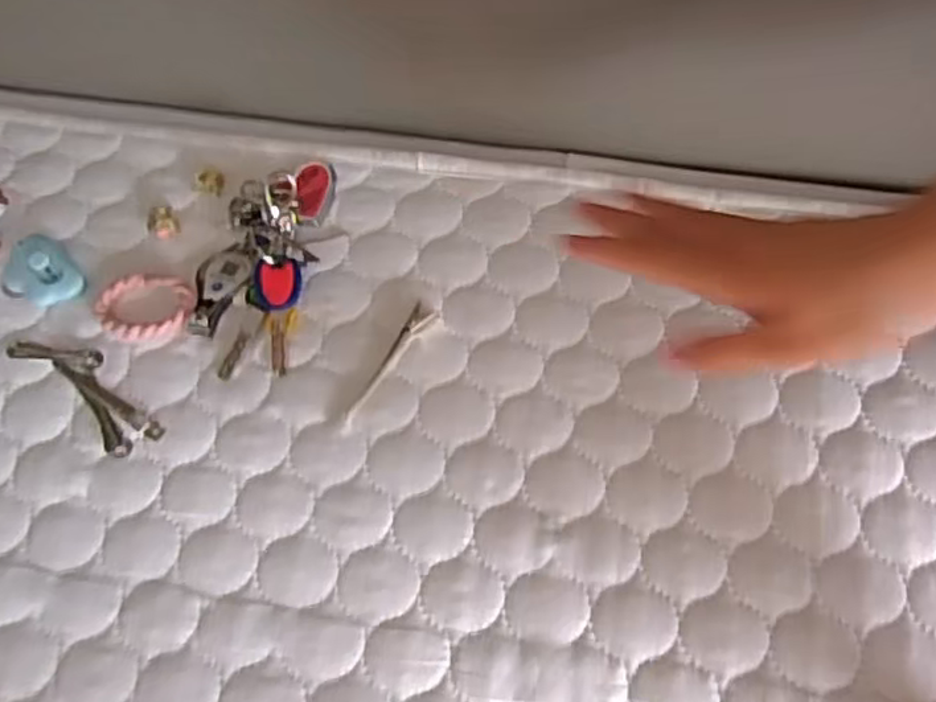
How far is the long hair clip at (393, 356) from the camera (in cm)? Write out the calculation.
Edge pixels: (428, 305), (350, 422)
Actual span ≈ 8.1 cm
Apparent span = sqrt((428 - 350)^2 + (422 - 305)^2) = 141 px
Focal length ≈ 810 px
Depth = focal length * actual span / apparent span = 810 * 8.1 / 141 = 46.5 cm
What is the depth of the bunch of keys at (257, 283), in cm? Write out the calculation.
Edge pixels: (308, 163), (222, 379)
Actual span ≈ 14.2 cm
Apparent span = sqrt((308 - 222)^2 + (379 - 163)^2) = 232 px
Depth = focal length * actual span / apparent span = 810 * 14.2 / 232 = 49.6 cm
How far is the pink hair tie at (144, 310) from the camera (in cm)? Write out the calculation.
Edge pixels: (94, 309), (195, 309)
Actual span ≈ 6.0 cm
Apparent span = 195 - 94 = 101 px
Depth = focal length * actual span / apparent span = 810 * 6.0 / 101 = 48.1 cm
